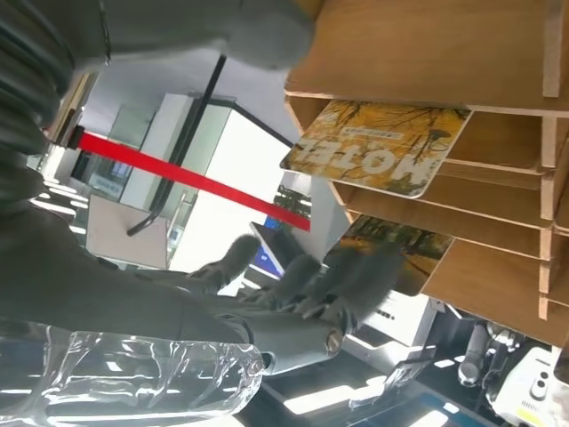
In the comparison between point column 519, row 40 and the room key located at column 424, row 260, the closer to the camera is point column 519, row 40.
